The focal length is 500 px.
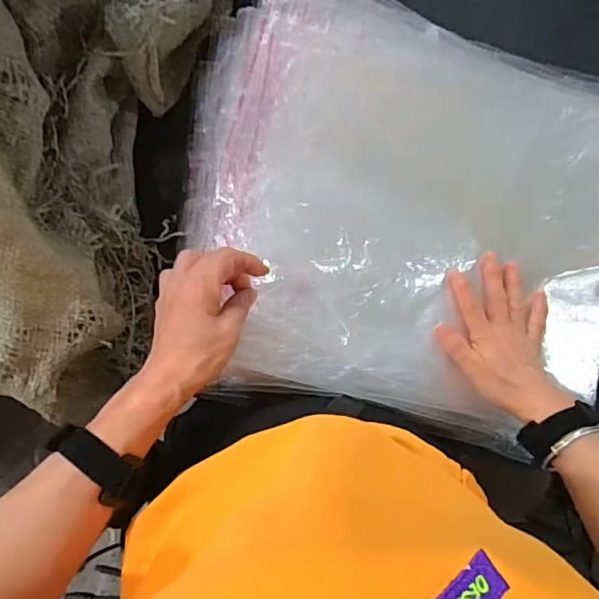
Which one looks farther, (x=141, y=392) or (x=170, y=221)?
(x=170, y=221)

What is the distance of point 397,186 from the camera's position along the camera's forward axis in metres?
0.47

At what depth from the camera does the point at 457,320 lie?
18.47 inches

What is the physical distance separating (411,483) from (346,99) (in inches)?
12.89

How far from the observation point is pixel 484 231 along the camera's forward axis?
48.7cm

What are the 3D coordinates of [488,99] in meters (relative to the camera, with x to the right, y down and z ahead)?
(0.170, -0.176, 0.467)

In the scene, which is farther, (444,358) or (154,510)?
(444,358)

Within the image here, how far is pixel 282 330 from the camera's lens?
0.44 m

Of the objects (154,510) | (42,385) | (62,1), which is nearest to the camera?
(154,510)

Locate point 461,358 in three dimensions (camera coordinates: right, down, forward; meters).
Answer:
(0.151, 0.056, 0.455)

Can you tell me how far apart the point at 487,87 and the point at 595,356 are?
26.9 centimetres

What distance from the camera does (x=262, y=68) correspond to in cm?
45.4

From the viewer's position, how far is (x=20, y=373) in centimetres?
35.8

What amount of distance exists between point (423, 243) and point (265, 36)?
0.718 ft

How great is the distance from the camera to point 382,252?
46.8cm

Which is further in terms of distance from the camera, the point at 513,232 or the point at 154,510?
the point at 513,232

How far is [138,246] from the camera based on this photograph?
458mm

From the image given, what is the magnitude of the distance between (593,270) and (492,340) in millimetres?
127

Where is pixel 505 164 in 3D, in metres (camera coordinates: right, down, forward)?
(0.193, -0.123, 0.478)

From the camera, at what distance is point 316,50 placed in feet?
1.49

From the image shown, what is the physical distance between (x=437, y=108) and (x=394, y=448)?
1.016 ft

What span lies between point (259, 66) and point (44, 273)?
0.25 meters

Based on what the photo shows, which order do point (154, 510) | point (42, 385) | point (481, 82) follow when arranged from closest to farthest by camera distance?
point (154, 510)
point (42, 385)
point (481, 82)
